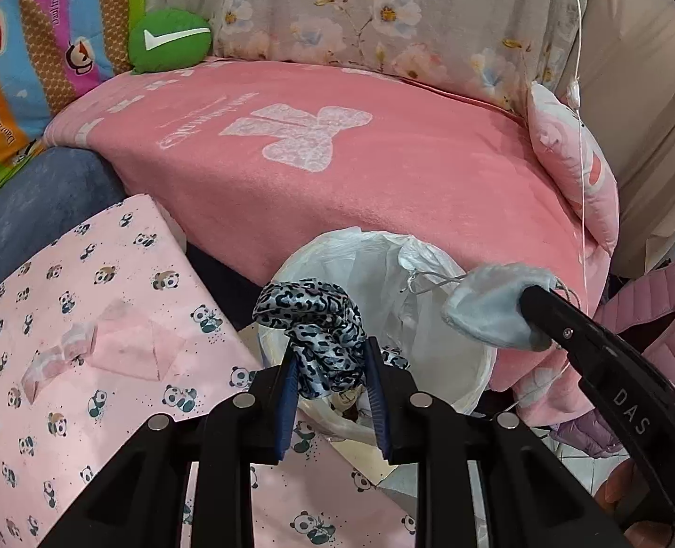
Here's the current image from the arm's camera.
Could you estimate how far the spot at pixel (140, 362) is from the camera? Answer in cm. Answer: ~23.1 centimeters.
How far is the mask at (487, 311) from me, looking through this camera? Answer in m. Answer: ~0.133 meters.
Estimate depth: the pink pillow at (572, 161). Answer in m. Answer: ~0.409 meters.
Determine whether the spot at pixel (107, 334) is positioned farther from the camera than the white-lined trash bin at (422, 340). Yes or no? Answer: No.
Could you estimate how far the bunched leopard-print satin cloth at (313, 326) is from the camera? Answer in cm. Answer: ~10.7 centimeters.
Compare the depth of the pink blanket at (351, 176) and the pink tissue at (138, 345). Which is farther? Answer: The pink blanket.
